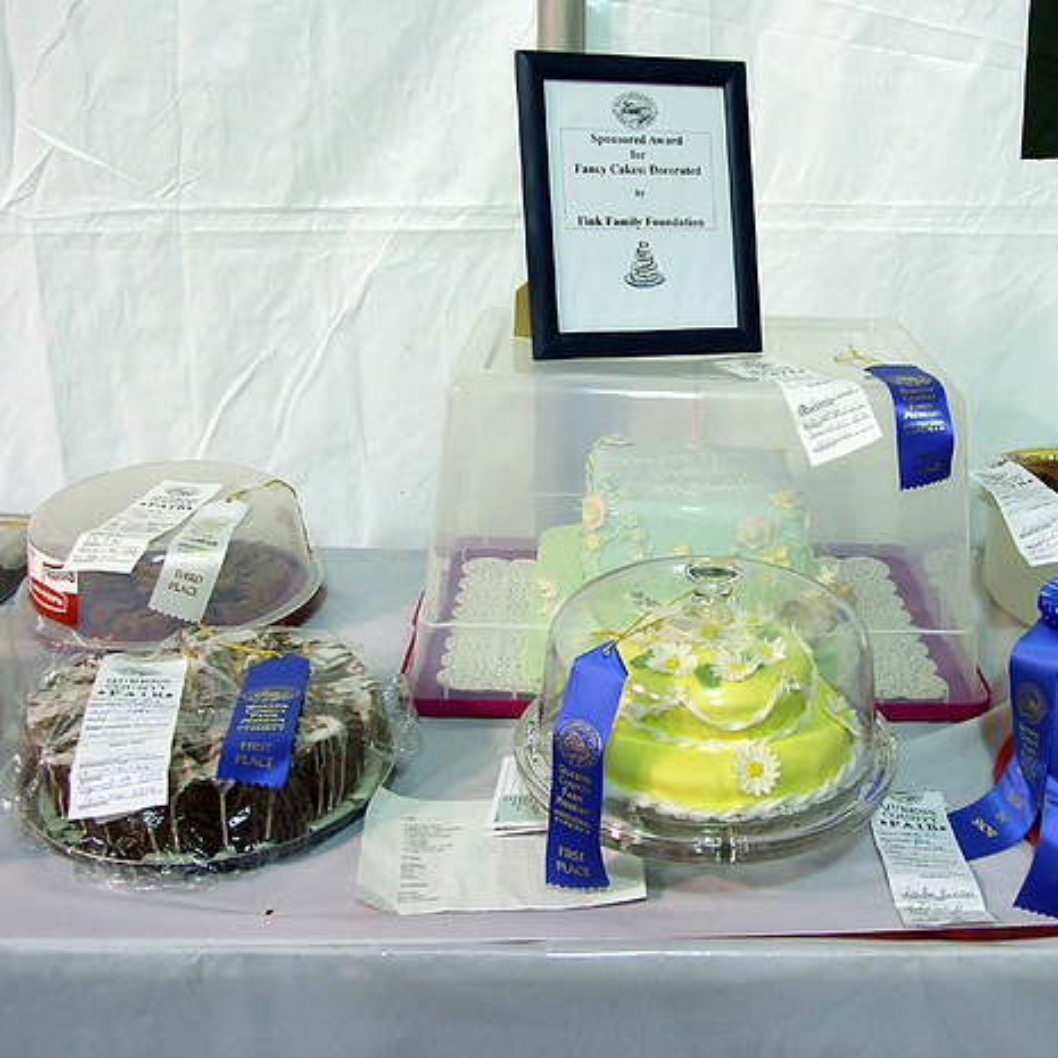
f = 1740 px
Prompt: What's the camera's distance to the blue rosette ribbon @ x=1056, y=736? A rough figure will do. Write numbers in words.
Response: one hundred thirty-two centimetres

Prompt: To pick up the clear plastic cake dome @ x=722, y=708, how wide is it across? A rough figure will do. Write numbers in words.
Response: twenty-seven centimetres

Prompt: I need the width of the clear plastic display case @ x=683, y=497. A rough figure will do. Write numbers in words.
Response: forty-eight centimetres

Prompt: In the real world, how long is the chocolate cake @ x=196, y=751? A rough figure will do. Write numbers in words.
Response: twenty-eight centimetres

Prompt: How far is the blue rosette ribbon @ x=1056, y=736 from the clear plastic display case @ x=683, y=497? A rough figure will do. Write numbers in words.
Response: thirty-nine centimetres

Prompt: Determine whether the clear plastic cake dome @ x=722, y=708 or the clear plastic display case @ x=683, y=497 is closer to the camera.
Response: the clear plastic cake dome

